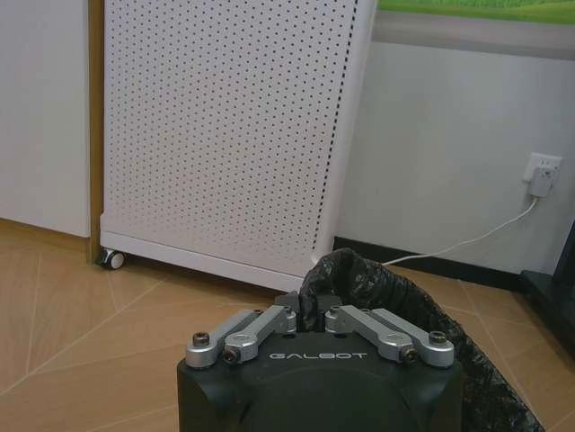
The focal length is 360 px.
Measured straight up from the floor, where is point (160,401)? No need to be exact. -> ~0 cm.
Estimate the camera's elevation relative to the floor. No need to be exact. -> ~43 cm.
